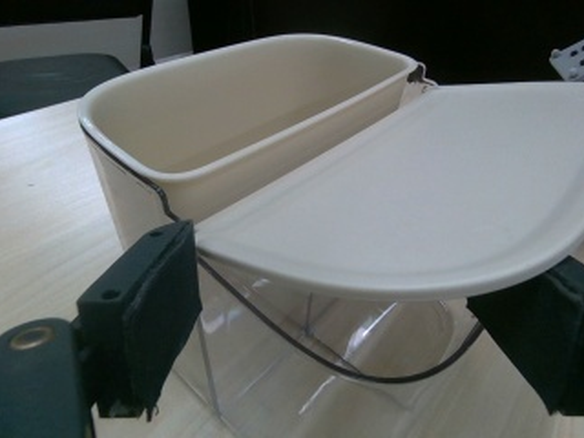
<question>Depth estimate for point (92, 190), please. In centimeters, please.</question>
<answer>32</answer>
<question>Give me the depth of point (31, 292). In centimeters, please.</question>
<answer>24</answer>
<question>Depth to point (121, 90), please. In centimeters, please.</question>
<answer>16</answer>
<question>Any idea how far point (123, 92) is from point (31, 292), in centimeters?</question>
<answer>16</answer>
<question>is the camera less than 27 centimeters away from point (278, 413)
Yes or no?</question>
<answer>Yes</answer>
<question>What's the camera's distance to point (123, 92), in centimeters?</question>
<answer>16</answer>
